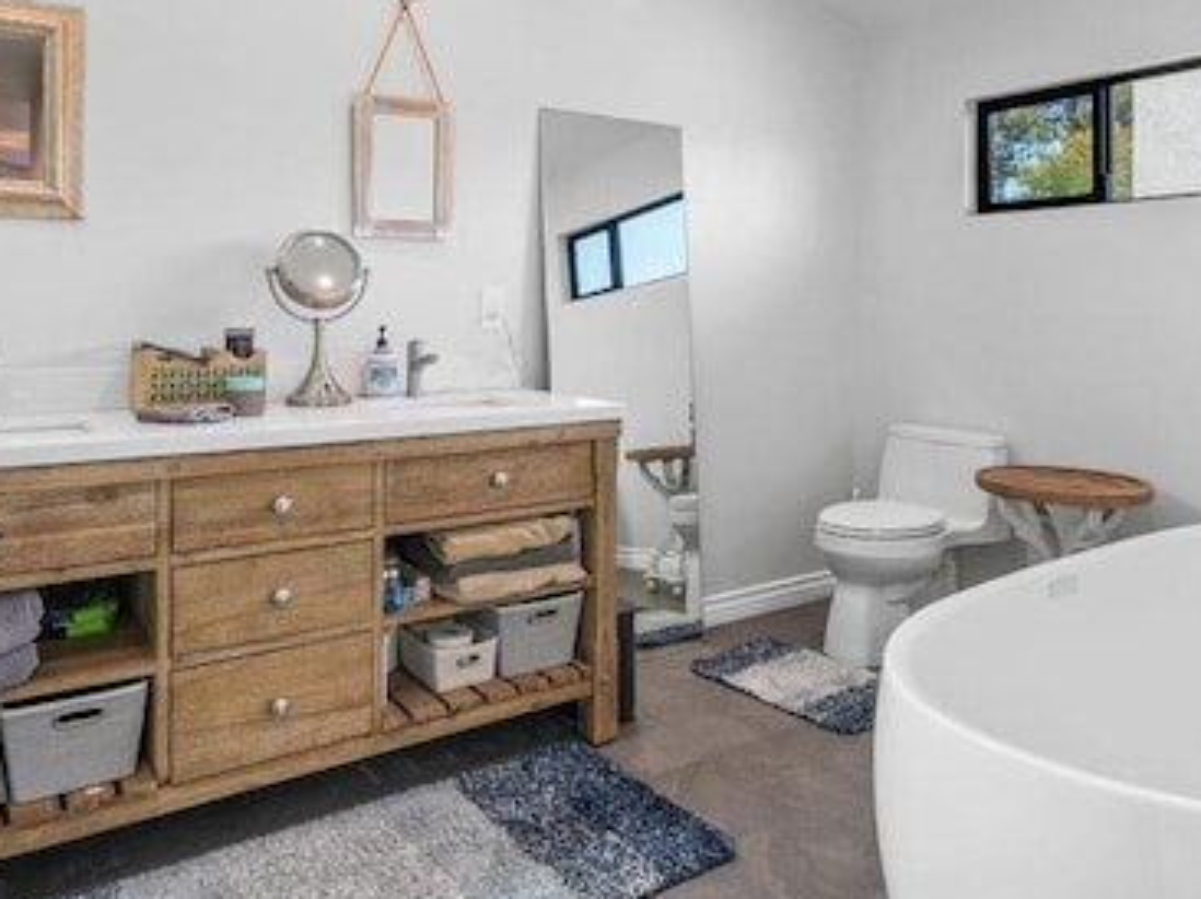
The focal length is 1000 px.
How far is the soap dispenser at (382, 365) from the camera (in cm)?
274.4
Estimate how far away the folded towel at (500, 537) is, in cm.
242.9
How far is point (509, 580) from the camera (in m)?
2.46
